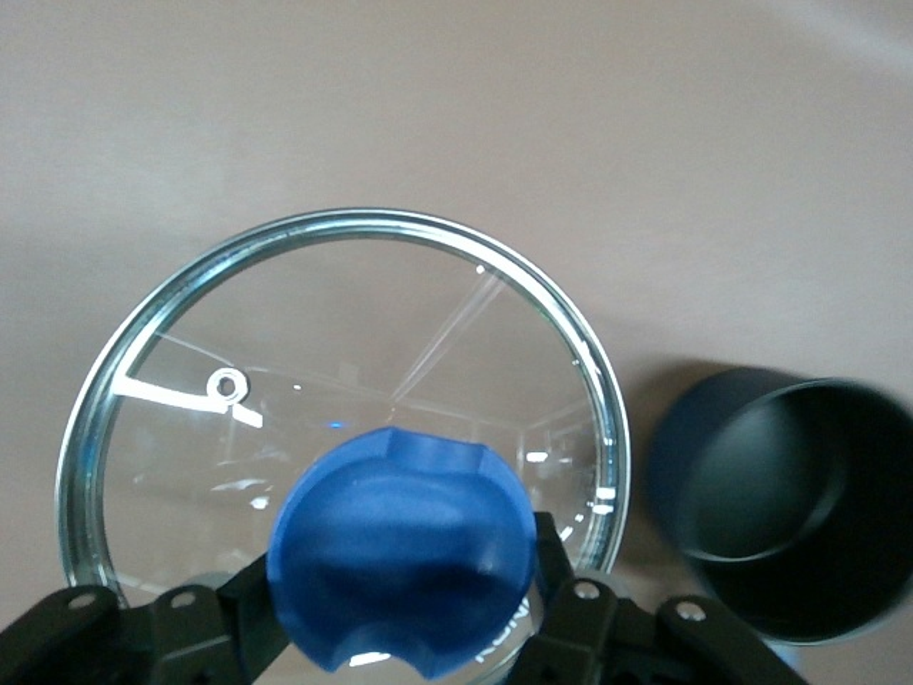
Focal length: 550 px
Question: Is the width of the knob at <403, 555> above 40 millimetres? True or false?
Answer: True.

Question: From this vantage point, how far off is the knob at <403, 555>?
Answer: Approximately 126 millimetres.

